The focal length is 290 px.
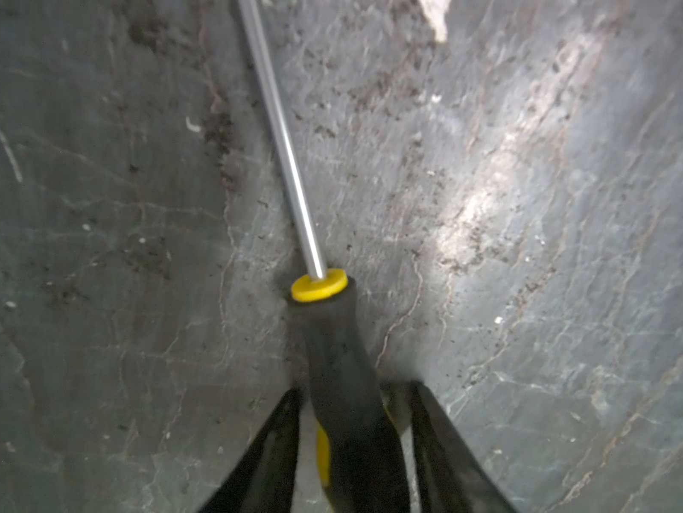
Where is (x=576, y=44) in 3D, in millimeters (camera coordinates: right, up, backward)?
(51, 43, -59)

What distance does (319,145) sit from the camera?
2.73 inches

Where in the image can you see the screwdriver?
[337,355]

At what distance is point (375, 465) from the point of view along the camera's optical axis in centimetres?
7.8

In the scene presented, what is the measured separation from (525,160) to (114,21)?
98mm

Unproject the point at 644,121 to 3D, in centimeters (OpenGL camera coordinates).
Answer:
(7.1, 3.0, -6.3)

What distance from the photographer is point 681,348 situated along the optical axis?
8.4 cm

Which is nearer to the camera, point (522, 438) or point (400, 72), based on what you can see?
point (400, 72)

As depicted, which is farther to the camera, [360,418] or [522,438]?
[522,438]

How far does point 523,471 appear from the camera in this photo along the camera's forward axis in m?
0.107

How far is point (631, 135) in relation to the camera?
6.4 cm

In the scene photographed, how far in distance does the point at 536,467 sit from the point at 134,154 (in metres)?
0.161

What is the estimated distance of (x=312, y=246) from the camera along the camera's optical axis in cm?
7.5

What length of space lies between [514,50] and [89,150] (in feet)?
0.336

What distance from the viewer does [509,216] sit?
0.073 m

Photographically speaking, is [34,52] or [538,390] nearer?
[34,52]

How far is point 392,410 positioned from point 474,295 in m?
0.046

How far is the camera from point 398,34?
0.060m
